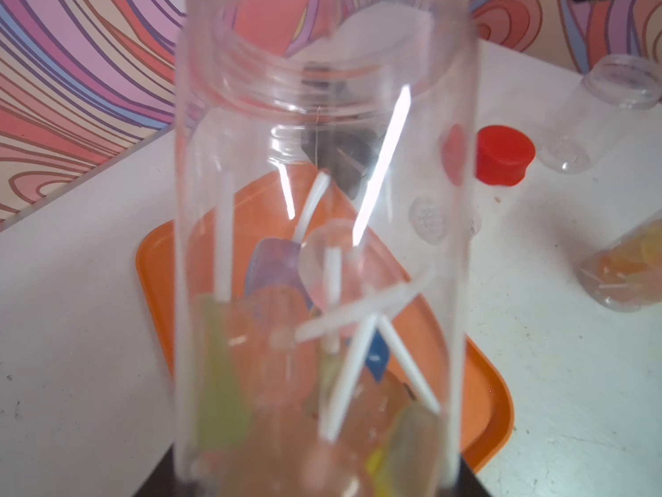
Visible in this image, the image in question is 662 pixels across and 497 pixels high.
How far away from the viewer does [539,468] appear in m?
0.239

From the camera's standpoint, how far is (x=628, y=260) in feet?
0.921

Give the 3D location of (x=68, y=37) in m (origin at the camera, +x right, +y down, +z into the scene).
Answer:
(-0.286, -0.216, 0.285)

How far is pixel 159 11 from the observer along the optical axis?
34.1 centimetres

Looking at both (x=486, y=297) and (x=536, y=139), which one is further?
(x=536, y=139)

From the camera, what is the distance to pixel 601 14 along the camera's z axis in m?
0.502

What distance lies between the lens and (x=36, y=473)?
0.652 ft

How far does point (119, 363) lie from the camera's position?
0.240 metres

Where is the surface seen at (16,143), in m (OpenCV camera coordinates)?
(-0.356, -0.112, 0.292)

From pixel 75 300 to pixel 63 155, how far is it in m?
0.196

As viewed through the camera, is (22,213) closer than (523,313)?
No

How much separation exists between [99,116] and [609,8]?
0.752 meters

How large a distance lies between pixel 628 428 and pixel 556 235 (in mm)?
166

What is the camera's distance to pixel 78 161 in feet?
1.152

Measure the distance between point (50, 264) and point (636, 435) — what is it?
1.744 feet

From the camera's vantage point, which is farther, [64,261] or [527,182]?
[527,182]

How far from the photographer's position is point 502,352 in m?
0.278
